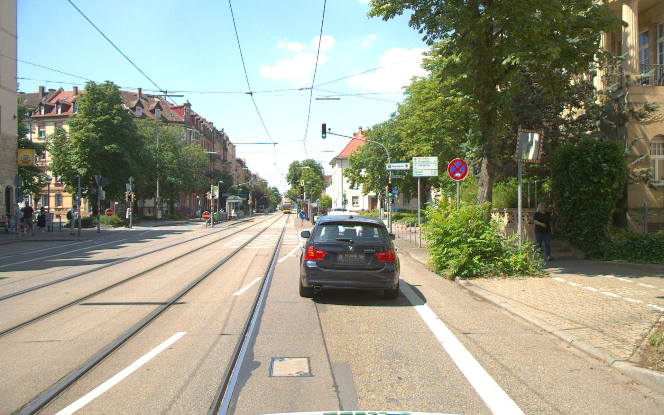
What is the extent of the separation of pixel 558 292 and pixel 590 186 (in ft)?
19.0

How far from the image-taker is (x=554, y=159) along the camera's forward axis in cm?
1633

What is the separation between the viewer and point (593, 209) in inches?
604

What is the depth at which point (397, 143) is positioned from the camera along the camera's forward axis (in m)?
51.6

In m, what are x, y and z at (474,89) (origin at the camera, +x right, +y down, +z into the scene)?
(3.33, -2.66, 13.58)

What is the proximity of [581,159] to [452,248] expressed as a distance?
4.98 metres

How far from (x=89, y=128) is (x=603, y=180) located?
48780 millimetres

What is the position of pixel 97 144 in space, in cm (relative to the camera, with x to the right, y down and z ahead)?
(-2235, -527, 5200)

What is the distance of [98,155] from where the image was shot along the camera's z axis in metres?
53.3

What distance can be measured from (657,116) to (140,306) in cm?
1966

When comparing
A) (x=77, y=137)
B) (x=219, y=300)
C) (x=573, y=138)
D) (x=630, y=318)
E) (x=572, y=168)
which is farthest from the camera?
(x=77, y=137)

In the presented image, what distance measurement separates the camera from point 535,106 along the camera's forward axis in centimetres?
1774

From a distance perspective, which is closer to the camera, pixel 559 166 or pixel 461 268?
pixel 461 268

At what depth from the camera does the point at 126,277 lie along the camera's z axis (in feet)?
42.2

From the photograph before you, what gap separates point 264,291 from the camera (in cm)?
1075

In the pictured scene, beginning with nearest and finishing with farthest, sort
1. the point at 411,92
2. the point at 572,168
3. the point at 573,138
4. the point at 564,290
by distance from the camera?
the point at 564,290 → the point at 572,168 → the point at 573,138 → the point at 411,92

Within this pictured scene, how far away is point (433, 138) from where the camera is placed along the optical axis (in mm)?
40717

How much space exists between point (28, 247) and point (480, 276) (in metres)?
22.2

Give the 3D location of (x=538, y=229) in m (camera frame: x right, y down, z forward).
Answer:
(5.86, 0.70, 16.27)

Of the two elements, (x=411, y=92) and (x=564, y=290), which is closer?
(x=564, y=290)

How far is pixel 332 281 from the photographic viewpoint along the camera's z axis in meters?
8.91

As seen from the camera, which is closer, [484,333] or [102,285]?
[484,333]

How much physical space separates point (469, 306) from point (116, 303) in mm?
5912
